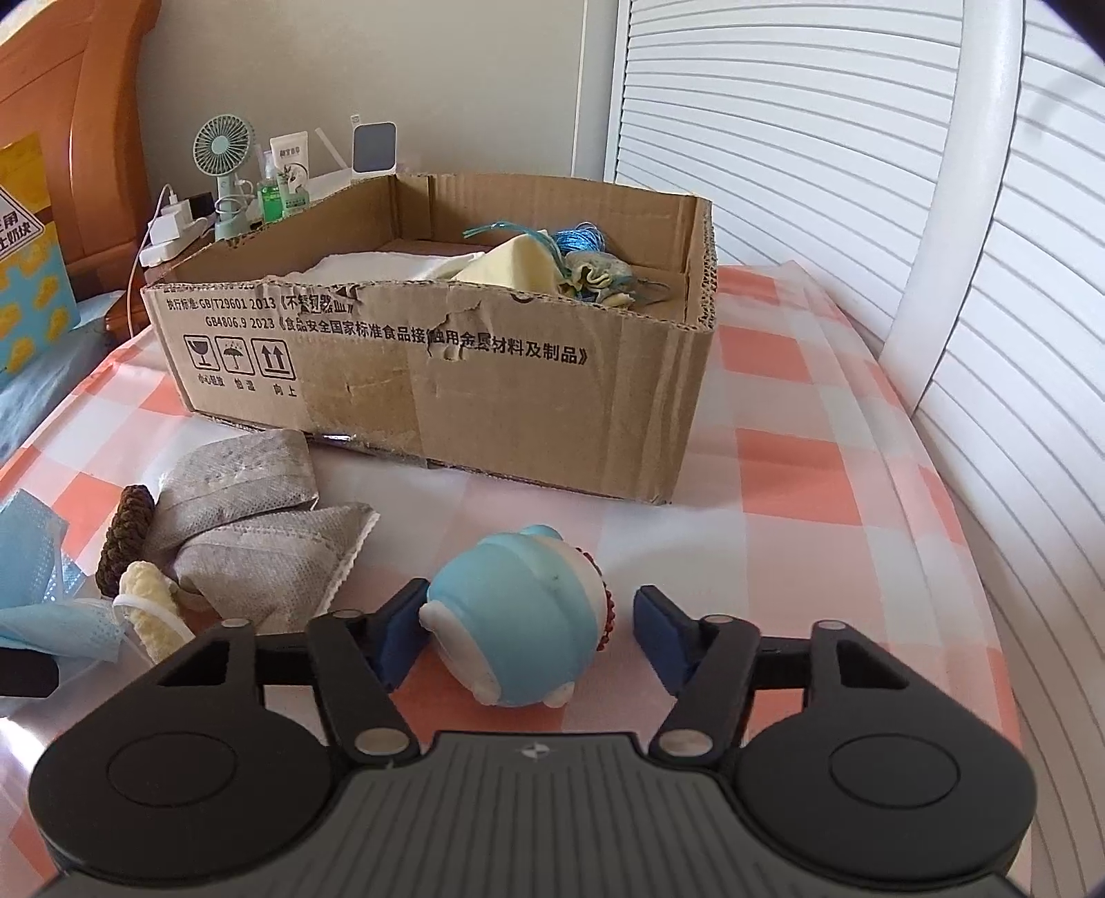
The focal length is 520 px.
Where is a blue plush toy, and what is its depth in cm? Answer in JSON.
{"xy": [519, 612], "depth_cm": 11.8}
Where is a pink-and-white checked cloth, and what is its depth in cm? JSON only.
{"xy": [811, 506], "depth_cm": 19.6}
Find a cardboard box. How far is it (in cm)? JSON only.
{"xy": [550, 391], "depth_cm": 16.7}
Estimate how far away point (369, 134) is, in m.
0.59
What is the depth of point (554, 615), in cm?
12.0
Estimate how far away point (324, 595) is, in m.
0.14
